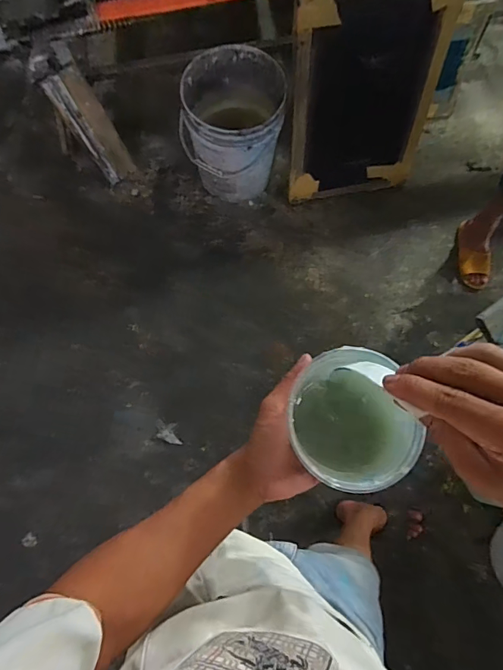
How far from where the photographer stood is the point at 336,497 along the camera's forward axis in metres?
1.305

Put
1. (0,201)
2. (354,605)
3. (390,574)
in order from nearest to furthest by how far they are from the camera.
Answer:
(354,605), (390,574), (0,201)

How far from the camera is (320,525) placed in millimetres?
1293

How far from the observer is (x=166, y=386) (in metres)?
1.375

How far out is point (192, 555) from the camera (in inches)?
15.19

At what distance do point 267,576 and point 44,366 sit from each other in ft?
3.922

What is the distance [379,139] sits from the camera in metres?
1.365

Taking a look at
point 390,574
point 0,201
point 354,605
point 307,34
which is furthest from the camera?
point 0,201

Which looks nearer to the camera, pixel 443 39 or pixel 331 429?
pixel 331 429

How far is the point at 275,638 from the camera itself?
30.8 centimetres

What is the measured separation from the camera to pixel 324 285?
4.763 ft

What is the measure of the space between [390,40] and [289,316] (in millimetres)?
807

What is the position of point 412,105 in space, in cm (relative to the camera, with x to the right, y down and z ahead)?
(47.5, -67.9, 127.7)

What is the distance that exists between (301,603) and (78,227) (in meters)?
1.477

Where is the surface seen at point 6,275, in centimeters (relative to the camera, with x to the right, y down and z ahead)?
(-83.1, -20.3, 147.0)

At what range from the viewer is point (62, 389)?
141.6cm

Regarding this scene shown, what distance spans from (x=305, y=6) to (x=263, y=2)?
0.878 meters

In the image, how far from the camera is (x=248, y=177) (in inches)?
55.98

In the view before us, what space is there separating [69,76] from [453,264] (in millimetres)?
1348

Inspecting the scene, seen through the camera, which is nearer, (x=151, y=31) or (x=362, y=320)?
(x=362, y=320)

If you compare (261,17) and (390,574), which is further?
(261,17)

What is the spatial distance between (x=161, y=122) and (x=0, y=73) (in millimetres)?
670

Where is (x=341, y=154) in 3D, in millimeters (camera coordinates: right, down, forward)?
(291, -582, 1395)
